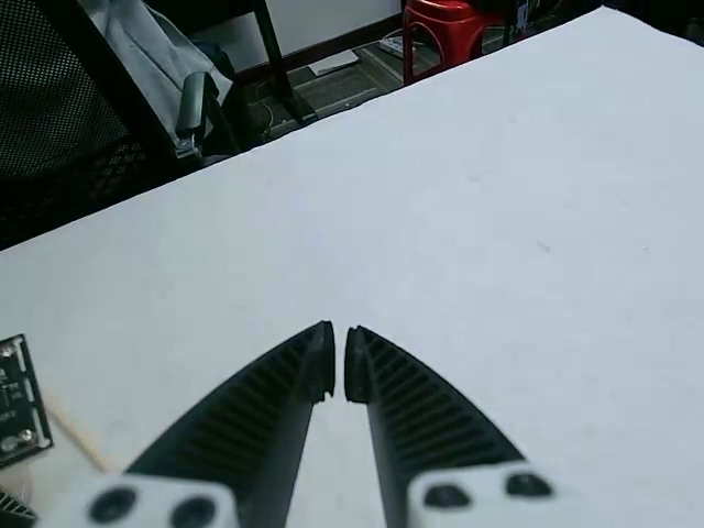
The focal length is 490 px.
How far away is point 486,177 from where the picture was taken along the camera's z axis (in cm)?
35.1

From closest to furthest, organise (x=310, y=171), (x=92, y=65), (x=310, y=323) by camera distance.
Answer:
1. (x=310, y=323)
2. (x=310, y=171)
3. (x=92, y=65)

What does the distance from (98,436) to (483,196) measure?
0.28 metres

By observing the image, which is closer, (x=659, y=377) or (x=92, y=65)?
(x=659, y=377)

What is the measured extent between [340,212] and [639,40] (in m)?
0.31

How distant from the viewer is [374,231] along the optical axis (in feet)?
1.10

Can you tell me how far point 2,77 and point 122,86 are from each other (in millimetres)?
118

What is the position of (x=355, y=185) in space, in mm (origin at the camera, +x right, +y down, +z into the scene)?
(-5, -59, 371)

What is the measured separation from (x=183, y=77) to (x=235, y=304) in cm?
70.5

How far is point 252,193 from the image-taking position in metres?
0.39

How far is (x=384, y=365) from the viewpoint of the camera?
119mm

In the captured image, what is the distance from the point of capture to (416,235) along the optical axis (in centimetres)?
32.7

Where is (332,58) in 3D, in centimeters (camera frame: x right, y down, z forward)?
(-11.4, -77.3, 186.8)

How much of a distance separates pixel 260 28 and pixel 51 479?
1573 mm

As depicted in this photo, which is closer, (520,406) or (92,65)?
(520,406)

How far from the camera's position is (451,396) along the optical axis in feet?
0.35

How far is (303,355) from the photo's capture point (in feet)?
0.40

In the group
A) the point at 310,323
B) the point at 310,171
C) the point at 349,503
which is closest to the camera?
the point at 349,503

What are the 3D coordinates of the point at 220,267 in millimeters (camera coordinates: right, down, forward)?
(-97, 2, 338)

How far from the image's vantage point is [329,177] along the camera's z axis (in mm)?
382

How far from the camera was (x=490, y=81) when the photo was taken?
0.43 metres

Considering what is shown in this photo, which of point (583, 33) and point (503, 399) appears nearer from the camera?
point (503, 399)

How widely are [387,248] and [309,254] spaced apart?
0.05 m
